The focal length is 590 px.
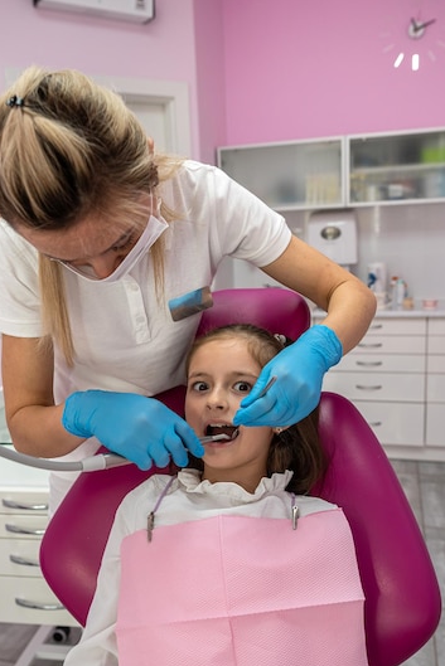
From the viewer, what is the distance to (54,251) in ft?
2.62

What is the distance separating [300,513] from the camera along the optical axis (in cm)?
105

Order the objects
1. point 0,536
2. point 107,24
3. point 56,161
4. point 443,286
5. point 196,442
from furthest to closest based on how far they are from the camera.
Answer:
point 443,286
point 107,24
point 0,536
point 196,442
point 56,161

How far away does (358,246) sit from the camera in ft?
11.9

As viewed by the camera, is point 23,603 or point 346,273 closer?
point 346,273

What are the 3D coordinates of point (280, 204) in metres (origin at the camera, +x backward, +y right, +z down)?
(-3.48, 0.34, -0.75)

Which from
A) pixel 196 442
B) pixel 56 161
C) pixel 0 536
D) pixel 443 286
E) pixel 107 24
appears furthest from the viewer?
pixel 443 286

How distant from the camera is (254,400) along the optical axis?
94 centimetres

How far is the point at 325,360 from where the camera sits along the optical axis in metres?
1.01

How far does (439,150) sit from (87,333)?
2775 millimetres

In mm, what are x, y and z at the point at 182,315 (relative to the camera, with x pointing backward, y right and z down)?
(-1098, -75, -33)

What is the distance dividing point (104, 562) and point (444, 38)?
3359 millimetres

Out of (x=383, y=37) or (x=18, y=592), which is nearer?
(x=18, y=592)

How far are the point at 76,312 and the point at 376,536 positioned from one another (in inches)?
25.2

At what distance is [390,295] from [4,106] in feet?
10.2

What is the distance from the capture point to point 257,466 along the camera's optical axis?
117 cm

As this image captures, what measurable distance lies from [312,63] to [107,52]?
1.25 m

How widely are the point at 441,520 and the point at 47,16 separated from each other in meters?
2.90

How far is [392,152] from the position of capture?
3300 mm

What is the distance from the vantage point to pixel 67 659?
97cm

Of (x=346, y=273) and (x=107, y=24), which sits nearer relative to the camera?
(x=346, y=273)

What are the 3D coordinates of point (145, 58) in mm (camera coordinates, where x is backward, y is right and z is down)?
(-3020, -390, -1389)

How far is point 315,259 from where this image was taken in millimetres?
1127
